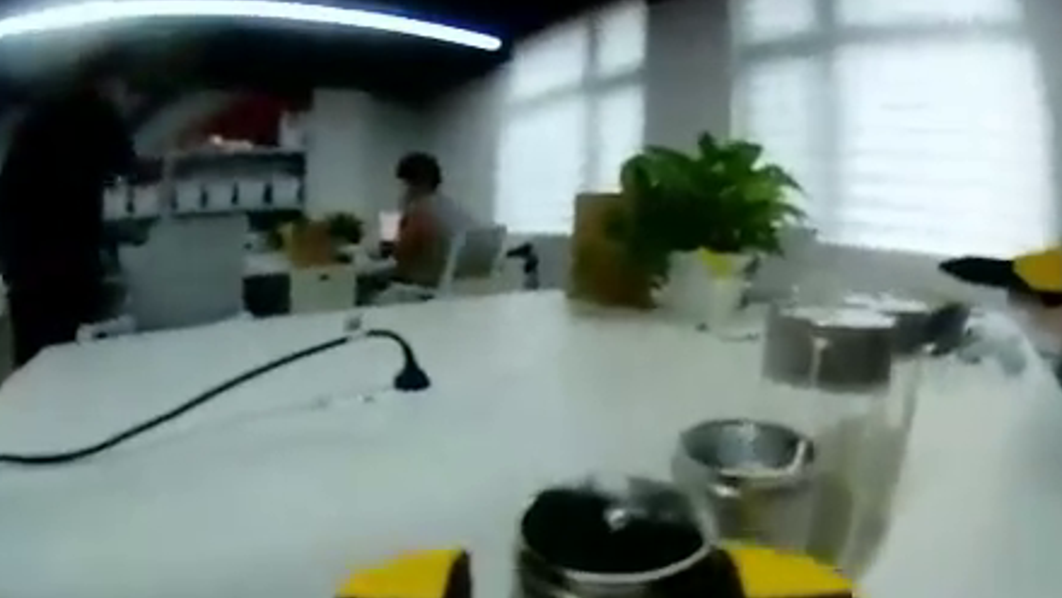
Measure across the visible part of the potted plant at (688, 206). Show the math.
True span ≈ 31.3 cm
Endpoints: (630, 161), (753, 257)
Apparent span = √((753 - 630)² + (257 - 161)²) = 156 px
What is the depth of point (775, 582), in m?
0.091
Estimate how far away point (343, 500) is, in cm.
25.3
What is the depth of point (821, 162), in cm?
226.2
